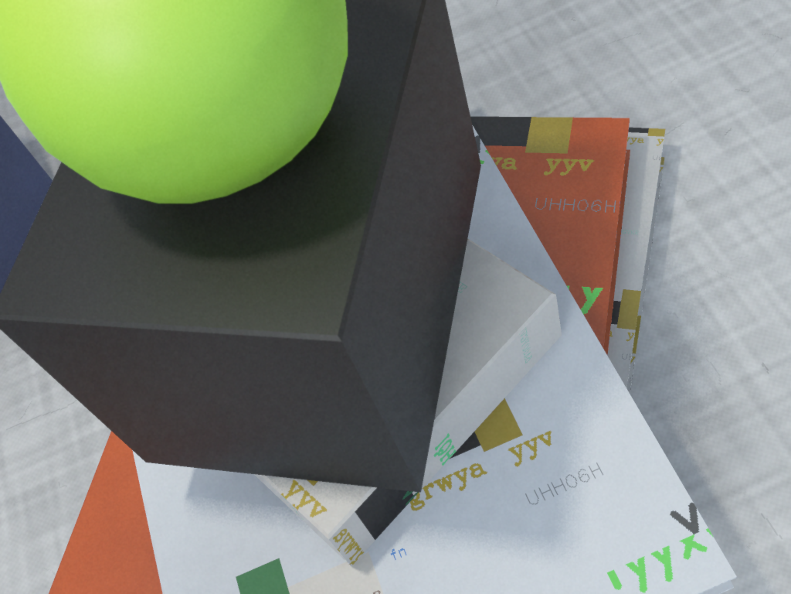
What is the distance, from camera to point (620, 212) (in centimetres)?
34.2

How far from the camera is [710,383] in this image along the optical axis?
1.050ft

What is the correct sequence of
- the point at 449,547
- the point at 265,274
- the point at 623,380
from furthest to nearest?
the point at 623,380, the point at 449,547, the point at 265,274

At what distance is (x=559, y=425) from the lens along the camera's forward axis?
274mm

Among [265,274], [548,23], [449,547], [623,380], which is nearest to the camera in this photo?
[265,274]

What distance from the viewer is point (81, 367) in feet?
0.711

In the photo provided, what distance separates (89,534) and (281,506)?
0.218 feet

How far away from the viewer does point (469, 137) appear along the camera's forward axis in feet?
0.919

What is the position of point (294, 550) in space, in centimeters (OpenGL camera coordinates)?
(-2.9, -7.2, -27.1)

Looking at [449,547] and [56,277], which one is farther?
[449,547]

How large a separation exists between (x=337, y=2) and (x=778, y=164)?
0.237 metres

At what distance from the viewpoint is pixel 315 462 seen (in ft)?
0.792

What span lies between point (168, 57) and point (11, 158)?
277mm

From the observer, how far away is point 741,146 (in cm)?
36.9

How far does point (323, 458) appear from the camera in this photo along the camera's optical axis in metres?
0.237

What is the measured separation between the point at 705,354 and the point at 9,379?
0.876 ft

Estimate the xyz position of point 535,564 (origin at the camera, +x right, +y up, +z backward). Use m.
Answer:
(0.037, -0.071, -0.255)

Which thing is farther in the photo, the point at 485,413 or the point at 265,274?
the point at 485,413

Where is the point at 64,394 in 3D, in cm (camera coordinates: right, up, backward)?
(-12.9, -3.8, -37.5)

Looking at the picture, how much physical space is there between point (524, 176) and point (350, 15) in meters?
0.125

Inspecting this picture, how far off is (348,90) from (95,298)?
0.071m

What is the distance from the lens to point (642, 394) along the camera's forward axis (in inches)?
12.72
